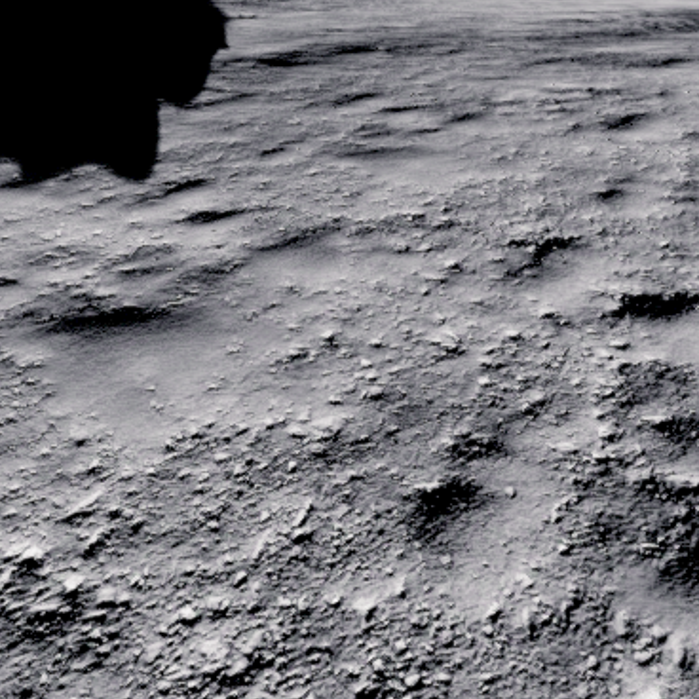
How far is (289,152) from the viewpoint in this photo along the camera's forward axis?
748 cm

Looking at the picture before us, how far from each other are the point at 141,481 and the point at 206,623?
91cm

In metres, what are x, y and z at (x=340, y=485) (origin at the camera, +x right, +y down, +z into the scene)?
(-0.04, 0.66, 3.13)

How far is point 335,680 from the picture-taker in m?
2.41

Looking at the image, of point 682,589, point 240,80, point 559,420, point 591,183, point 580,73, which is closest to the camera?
point 682,589

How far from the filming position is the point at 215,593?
2720 mm

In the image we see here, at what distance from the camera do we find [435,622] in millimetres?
2551

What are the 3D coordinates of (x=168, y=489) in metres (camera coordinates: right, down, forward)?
(-0.92, 0.69, 3.20)

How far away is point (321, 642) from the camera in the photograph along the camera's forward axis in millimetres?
2521

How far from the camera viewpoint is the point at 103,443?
11.5 ft

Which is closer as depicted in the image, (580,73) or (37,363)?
(37,363)

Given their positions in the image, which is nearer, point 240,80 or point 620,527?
point 620,527

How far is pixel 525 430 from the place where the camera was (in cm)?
334

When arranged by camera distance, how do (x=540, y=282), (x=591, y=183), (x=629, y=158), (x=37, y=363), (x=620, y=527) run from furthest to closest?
(x=629, y=158)
(x=591, y=183)
(x=540, y=282)
(x=37, y=363)
(x=620, y=527)

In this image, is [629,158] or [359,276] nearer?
[359,276]

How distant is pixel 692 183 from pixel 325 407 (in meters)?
4.66

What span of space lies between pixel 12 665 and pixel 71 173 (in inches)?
249

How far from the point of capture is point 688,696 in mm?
2276

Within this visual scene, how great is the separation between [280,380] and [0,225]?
4201 millimetres

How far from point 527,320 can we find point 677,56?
32.7 feet

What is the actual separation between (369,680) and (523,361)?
2.07 m

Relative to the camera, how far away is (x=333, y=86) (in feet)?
33.5

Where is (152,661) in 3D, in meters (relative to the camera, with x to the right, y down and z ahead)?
(-0.76, 1.18, 2.52)
